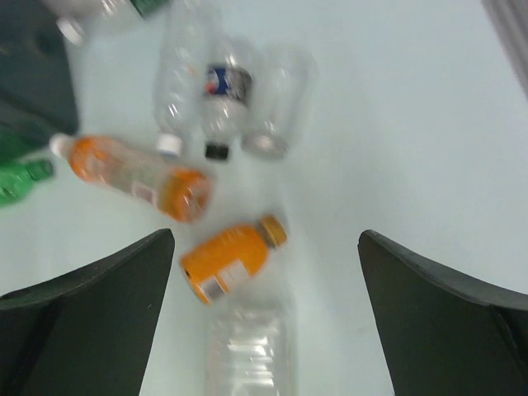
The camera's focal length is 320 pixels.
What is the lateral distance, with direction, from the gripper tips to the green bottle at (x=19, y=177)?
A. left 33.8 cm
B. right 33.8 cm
A. left 33.8 cm
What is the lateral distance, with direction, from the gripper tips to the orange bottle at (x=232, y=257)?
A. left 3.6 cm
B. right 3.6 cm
A. left 3.6 cm
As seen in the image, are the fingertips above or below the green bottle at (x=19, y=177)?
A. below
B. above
A. below
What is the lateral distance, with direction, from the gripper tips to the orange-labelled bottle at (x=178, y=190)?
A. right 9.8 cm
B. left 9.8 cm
B. left 9.8 cm
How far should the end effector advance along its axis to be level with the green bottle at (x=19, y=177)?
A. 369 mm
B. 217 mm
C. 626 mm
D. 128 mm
B. 217 mm
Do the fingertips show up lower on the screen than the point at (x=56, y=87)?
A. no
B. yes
B. yes
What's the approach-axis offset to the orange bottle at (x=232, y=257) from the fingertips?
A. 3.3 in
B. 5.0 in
A. 3.3 in
